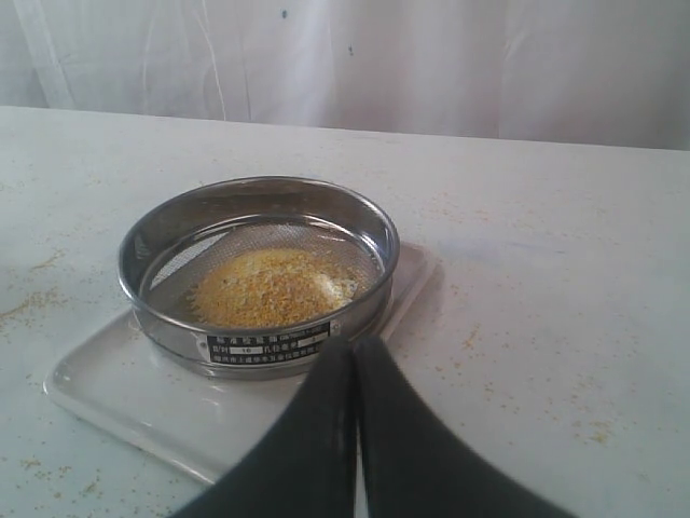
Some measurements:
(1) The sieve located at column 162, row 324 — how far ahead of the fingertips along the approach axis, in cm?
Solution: around 19.3 centimeters
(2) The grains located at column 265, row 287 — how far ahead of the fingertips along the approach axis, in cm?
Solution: around 28.9 centimeters
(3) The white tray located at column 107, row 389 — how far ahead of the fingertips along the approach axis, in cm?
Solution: around 20.0 centimeters
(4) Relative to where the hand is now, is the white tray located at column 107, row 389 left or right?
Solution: left
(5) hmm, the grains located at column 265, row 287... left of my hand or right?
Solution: left
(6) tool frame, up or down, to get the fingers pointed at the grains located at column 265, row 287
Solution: down
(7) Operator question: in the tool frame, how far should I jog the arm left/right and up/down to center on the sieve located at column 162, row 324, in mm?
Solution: left: 112 millimeters / down: 93 millimeters
